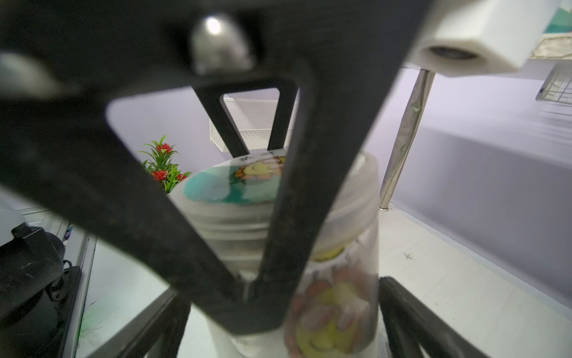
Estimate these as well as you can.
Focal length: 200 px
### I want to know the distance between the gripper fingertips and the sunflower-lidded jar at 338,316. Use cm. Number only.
3.6

